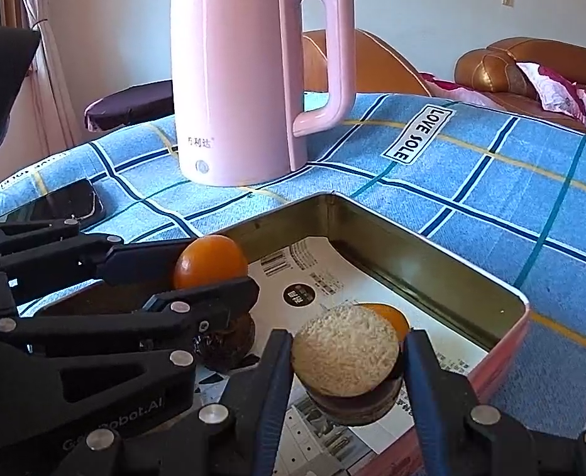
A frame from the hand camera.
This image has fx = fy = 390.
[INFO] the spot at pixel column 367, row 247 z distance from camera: 24 centimeters
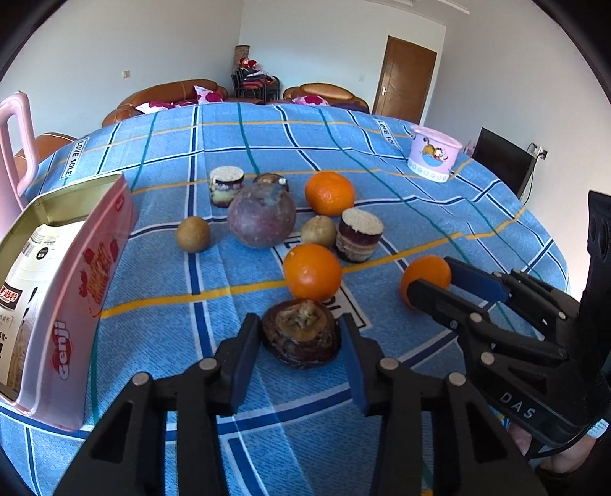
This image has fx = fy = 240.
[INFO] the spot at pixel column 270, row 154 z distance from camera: 30 centimeters
